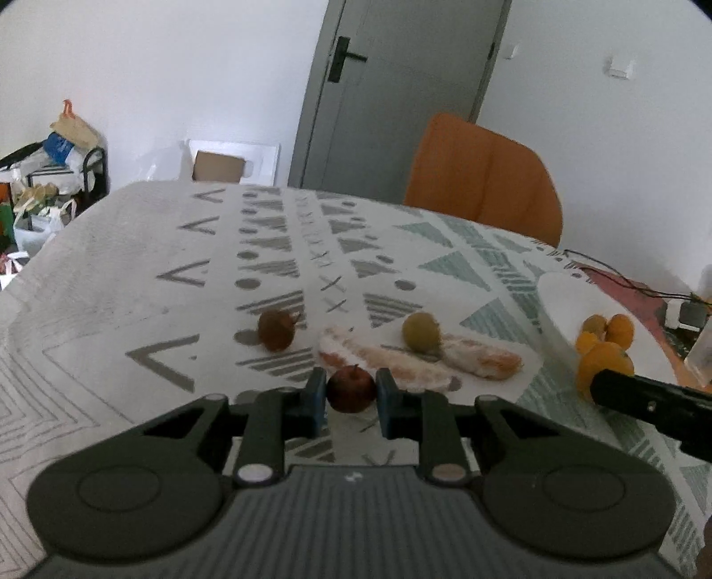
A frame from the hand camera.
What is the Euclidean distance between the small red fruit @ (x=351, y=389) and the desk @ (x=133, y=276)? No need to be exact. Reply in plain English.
19 cm
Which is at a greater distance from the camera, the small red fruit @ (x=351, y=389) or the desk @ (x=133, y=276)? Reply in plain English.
The desk is more distant.
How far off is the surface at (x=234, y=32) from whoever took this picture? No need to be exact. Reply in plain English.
It's about 104 cm away.
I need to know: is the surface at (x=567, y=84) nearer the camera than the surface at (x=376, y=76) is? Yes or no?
yes
